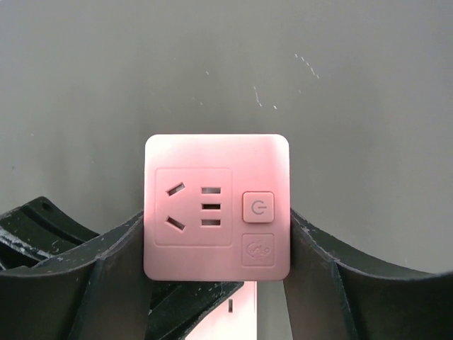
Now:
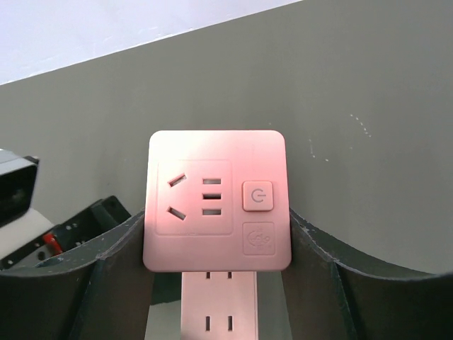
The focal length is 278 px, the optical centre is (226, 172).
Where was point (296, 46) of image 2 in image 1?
out of view
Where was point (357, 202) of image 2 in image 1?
[311, 151]
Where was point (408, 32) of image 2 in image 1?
out of view
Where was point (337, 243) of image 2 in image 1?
on the gripper
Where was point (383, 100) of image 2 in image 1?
[326, 38]
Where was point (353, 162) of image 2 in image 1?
[303, 108]
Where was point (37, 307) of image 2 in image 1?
on the gripper
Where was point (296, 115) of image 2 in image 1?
[235, 62]
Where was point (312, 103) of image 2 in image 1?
[252, 47]
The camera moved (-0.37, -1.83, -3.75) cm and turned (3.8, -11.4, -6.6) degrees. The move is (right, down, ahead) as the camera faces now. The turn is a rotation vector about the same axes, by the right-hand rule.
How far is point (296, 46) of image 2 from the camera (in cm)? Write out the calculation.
In image 1: out of view, so can't triangulate
Estimated depth ~ 29.9 cm
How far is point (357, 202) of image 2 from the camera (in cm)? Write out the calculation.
In image 1: (311, 151)
Lens distortion: small
With the camera's turn undone = (311, 151) rotated by (-3.8, 11.4, 6.6) degrees = (377, 183)
Shift in x = 377 - 357 = 20 px
Pixels from centre = 377 - 226 = 151 px
Depth = (focal length * move right - pixels from centre * move ahead) / shift = (278 * (-0.37) - 151 * (-3.75)) / 20 = (-102.86 - (-566.25)) / 20 = 463.39 / 20 = 23.2 cm
